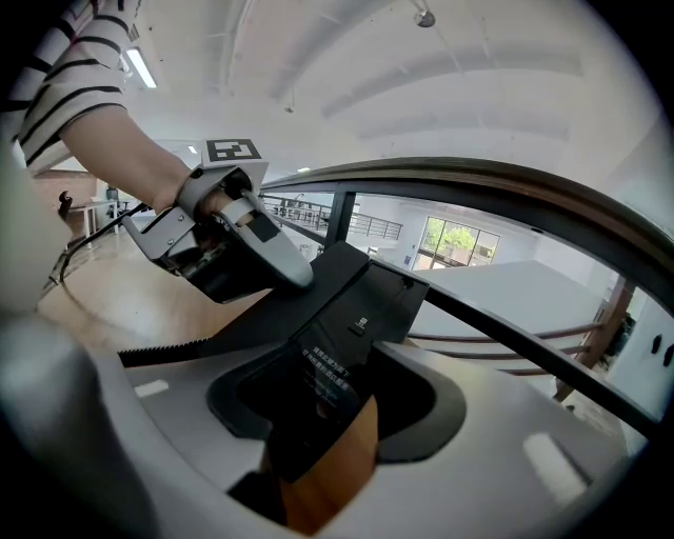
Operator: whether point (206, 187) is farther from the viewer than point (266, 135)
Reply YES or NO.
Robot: NO
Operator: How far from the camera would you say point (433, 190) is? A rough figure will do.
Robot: Its depth is about 0.3 meters.
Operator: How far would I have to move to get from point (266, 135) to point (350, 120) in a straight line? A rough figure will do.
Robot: Roughly 2.6 meters in a straight line.
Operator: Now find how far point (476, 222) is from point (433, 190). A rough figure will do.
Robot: 6.4 meters or so.
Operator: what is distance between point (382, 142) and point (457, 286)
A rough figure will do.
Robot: It comes to 5.4 meters.
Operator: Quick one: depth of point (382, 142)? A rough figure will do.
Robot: Point (382, 142) sits about 4.4 meters away.
